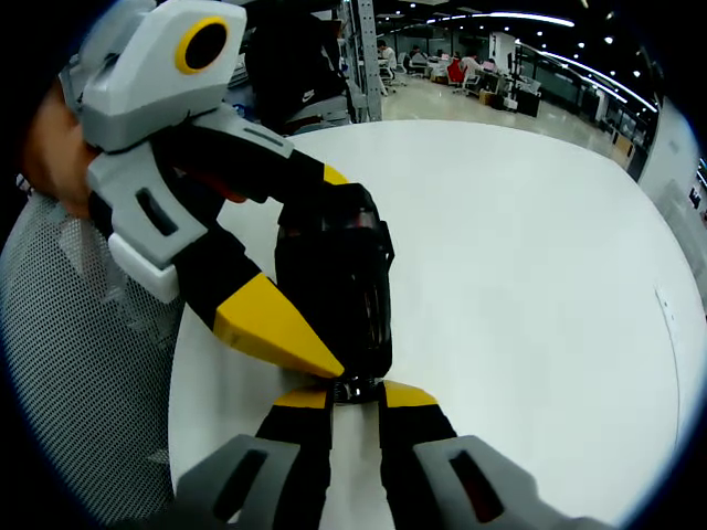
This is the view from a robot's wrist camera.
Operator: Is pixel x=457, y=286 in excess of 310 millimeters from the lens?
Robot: no
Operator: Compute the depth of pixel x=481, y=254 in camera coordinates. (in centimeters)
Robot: 17.4 centimeters
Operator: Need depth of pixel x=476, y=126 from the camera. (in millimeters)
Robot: 354 millimeters
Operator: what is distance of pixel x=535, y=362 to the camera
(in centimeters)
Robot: 11.7 centimeters
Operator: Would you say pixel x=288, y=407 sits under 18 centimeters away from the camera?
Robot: yes
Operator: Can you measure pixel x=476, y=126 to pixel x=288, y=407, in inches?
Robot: 20.4 inches
